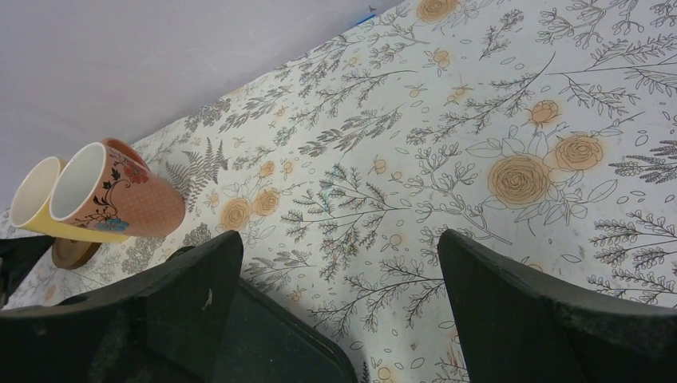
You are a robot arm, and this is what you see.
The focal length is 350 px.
<question>Does the yellow mug at pixel (29, 209) sit on the left-hand side of the gripper in this picture? (yes/no)</question>
<answer>yes</answer>
<question>How far must I translate sideways so my jaws align with the pinkish patterned mug at pixel (111, 197)? (Unit: centimetres)</question>
<answer>left: 21.0 centimetres</answer>
<question>Teleop check — nudging the hand 30 centimetres forward, would it still be short of the yellow mug at pixel (29, 209)? (yes/no)</question>
<answer>no</answer>
